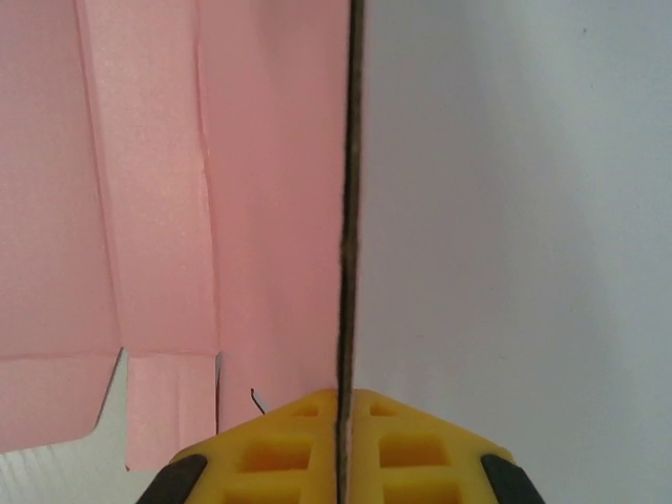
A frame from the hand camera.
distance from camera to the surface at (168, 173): 0.174 m
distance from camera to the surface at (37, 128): 0.162 m
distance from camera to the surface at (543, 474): 0.231 m
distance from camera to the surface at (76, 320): 0.168 m
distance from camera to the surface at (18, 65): 0.158 m
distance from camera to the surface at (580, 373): 0.238 m
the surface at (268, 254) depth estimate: 0.183 m
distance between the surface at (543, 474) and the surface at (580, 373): 0.061 m
